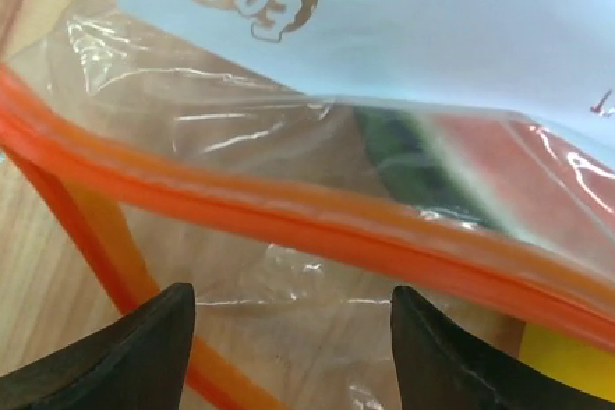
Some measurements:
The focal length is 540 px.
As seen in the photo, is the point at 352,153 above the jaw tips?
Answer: Yes.
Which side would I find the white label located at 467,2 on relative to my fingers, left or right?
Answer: Right.
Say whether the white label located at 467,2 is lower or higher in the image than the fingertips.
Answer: Higher.
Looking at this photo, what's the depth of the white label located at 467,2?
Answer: About 3 in.
